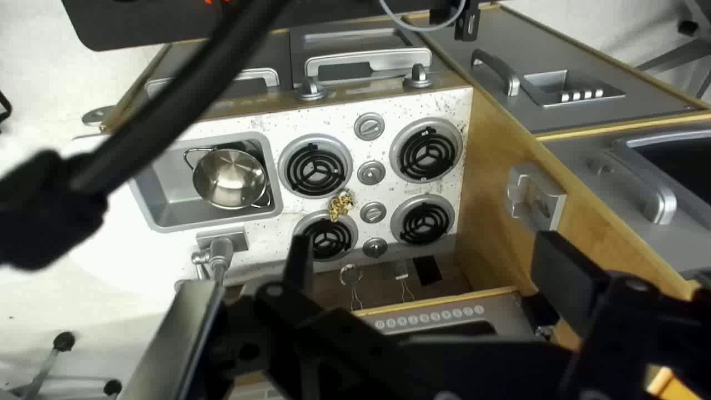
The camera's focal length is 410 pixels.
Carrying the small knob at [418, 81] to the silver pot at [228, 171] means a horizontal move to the left in the frame.
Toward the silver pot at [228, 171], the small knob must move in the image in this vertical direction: down.
